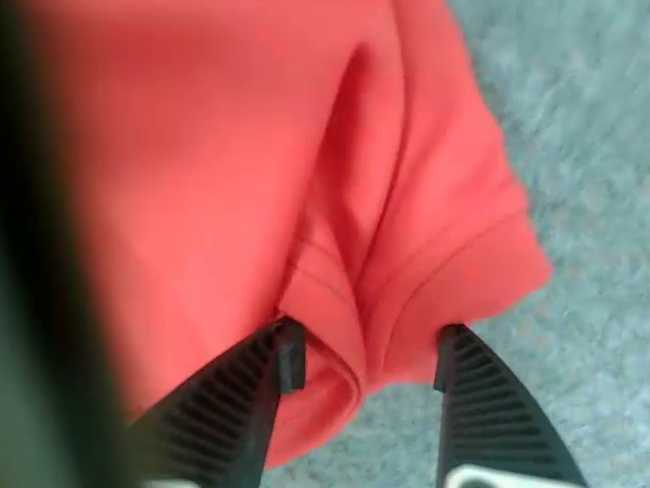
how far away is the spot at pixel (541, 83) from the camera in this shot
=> Around 5.7 inches.
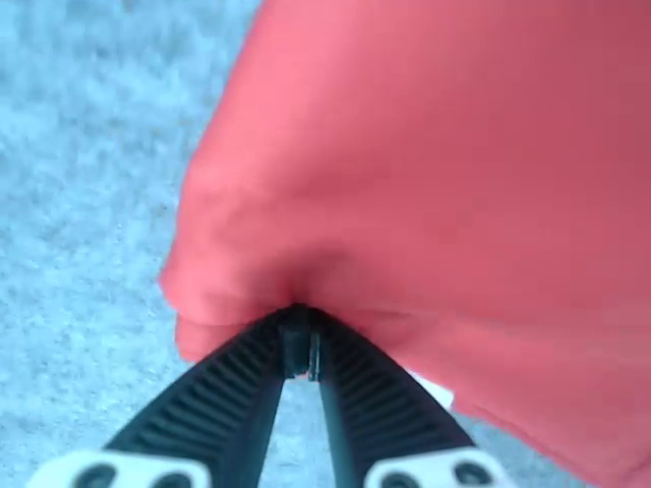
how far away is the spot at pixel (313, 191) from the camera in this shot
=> Around 4.4 inches.
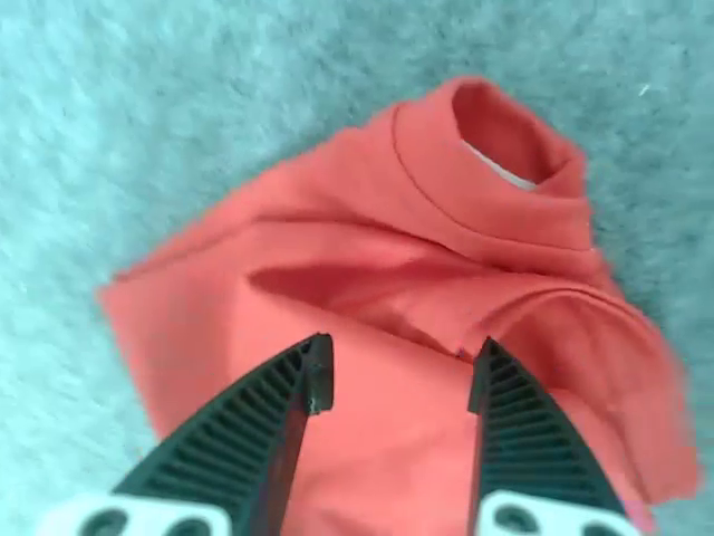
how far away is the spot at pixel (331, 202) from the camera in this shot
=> Around 6.1 inches.
